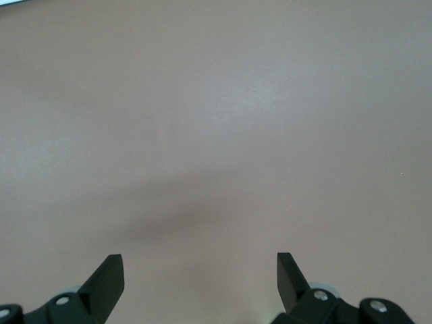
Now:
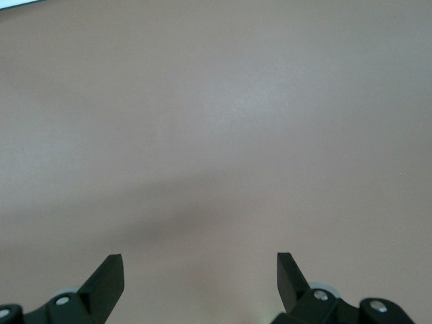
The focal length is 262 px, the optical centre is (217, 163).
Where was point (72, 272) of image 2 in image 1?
[72, 270]
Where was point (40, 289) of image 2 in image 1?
[39, 287]
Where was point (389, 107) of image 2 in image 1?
[391, 107]
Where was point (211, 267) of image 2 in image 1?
[212, 266]
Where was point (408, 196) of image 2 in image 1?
[409, 196]
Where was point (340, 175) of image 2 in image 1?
[342, 175]
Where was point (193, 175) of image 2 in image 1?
[194, 174]
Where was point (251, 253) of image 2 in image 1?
[252, 252]
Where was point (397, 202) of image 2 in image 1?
[399, 202]
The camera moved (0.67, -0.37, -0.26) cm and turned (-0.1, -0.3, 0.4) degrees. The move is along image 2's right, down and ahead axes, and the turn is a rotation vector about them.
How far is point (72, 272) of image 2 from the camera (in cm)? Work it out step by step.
Match in image 1: (72, 270)
Lens distortion: small
With the camera's turn undone = (72, 270) rotated by (0.1, 0.3, -0.4) degrees = (75, 270)
Disparity in x = 75 - 72 = 3 px, too small to triangulate
Depth ≈ 68.6 cm
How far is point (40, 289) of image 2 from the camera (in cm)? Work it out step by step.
Match in image 1: (39, 287)
Lens distortion: small
With the camera's turn undone = (39, 287) rotated by (0.1, 0.3, -0.4) degrees = (42, 287)
Disparity in x = 42 - 40 = 2 px, too small to triangulate
Depth ≈ 69.3 cm
